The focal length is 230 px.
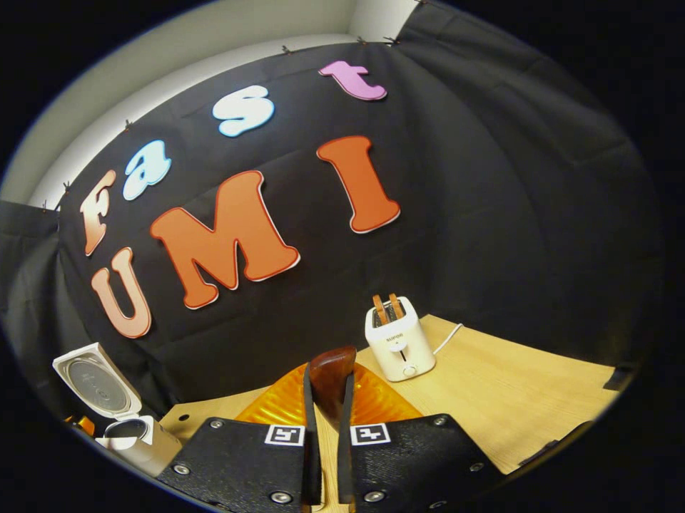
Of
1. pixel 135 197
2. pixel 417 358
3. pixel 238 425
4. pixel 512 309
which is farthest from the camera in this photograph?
pixel 512 309

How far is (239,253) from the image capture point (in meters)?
0.537

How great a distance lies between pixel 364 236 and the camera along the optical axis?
0.605m

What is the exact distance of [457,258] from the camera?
0.646 m

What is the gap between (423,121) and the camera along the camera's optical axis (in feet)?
2.010

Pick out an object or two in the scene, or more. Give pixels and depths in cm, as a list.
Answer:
- spoon [333, 377]: 10.2 cm
- toaster [399, 348]: 40.6 cm

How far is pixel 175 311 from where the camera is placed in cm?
50.1

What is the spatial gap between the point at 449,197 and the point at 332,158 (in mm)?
376

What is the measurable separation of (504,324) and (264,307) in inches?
29.78

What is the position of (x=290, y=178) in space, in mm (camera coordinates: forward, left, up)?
(555, 132, 234)

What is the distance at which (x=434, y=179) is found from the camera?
2.138 feet

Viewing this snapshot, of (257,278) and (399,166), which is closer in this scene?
(257,278)

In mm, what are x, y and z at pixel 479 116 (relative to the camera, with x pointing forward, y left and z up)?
(532, -482, 545)

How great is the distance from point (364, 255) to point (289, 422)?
21.80 inches

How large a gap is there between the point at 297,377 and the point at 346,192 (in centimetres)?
55.2

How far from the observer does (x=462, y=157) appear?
0.582m

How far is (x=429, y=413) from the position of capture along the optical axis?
29.4 centimetres

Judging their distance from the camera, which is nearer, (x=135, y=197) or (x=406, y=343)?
(x=406, y=343)
